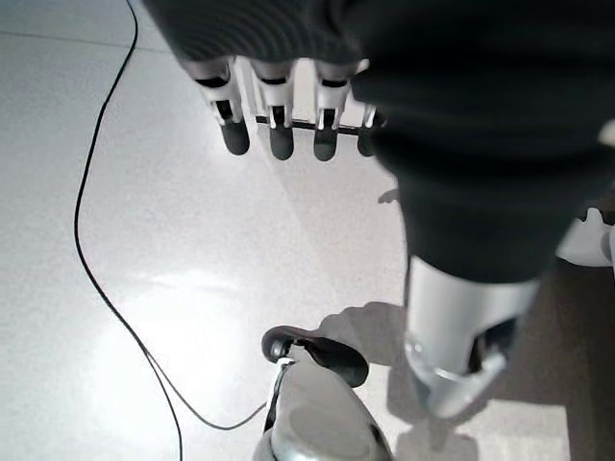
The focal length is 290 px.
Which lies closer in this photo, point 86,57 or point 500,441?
point 500,441

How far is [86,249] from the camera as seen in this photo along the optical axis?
1.881 feet

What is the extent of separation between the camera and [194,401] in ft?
1.653

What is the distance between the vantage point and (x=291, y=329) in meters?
0.536

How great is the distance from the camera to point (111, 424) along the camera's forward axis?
49.4cm

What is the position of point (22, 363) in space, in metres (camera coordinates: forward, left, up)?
(0.520, 0.495, -0.192)

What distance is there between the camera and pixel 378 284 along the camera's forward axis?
0.566 m

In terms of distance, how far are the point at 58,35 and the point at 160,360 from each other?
31.72 inches

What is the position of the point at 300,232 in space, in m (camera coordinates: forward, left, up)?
(0.589, 0.006, 0.045)

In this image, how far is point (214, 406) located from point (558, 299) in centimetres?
65.6

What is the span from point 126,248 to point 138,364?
0.220 metres

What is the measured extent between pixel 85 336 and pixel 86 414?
129 mm

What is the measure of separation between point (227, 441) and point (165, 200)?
0.462 m

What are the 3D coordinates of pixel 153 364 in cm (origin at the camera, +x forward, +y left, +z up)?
(51.8, 26.3, -19.2)

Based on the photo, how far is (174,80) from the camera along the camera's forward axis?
679 millimetres

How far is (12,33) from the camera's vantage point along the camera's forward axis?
0.704 m

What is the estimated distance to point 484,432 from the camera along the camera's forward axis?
503mm

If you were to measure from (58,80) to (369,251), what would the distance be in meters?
0.794

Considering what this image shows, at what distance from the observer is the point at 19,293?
1.808 ft
